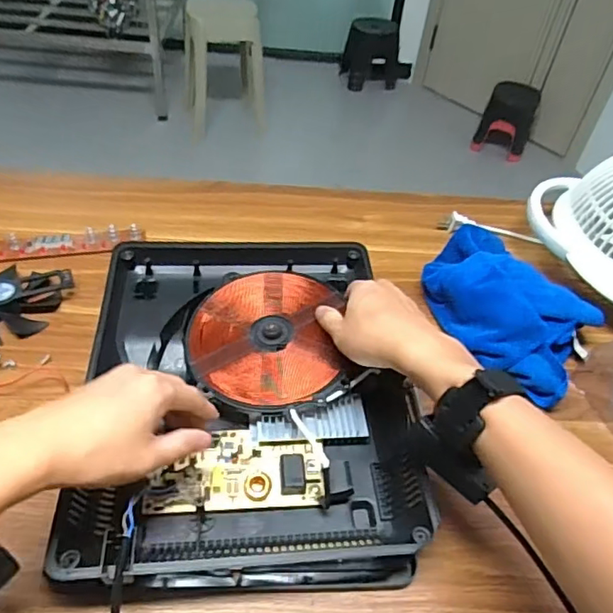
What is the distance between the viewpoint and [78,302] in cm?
61.1

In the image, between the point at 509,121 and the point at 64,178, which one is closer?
the point at 64,178

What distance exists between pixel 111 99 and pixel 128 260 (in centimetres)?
222.8

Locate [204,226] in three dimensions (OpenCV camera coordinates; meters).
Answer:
(-0.128, -0.100, 0.702)

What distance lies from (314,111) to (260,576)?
2.58 m

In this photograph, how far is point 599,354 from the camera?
1.940ft

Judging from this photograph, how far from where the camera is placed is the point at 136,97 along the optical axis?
2.48 meters

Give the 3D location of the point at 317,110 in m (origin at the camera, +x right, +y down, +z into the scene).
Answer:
(0.054, -0.960, 2.736)

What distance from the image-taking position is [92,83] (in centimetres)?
252.0

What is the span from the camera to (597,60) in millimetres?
2426

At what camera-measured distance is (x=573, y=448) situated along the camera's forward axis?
0.32m

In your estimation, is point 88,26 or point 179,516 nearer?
point 179,516

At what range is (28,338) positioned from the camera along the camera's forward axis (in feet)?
1.87

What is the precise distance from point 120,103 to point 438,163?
57.81 inches

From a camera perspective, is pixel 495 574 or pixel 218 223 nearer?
pixel 495 574

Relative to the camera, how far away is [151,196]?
0.74 metres

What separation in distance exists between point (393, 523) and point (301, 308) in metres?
0.20

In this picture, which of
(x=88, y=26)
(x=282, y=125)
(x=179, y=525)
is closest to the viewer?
(x=179, y=525)

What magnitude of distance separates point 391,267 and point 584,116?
7.724 feet

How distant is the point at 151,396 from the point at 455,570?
0.27 meters

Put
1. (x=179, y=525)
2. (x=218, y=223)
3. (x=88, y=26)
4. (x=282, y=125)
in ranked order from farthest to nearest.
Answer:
(x=282, y=125), (x=88, y=26), (x=218, y=223), (x=179, y=525)

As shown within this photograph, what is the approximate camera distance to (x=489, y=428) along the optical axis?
355mm

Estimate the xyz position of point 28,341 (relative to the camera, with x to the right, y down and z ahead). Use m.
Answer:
(-0.281, 0.036, 0.566)
